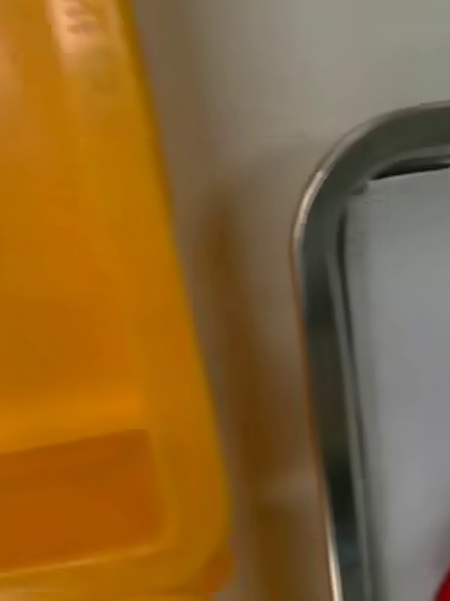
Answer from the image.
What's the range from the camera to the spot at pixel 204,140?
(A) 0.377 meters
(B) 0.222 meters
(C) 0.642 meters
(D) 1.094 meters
B
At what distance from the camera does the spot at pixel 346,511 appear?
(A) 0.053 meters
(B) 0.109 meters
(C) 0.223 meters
C
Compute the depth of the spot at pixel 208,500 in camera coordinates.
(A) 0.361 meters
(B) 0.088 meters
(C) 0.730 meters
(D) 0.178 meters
D
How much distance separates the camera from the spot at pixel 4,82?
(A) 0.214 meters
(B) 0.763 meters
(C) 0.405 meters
A
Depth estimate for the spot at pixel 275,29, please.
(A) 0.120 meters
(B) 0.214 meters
B
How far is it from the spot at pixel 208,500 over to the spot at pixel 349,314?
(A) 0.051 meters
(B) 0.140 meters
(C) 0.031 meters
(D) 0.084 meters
D
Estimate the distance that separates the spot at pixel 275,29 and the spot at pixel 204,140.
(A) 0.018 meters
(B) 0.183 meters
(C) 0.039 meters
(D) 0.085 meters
C
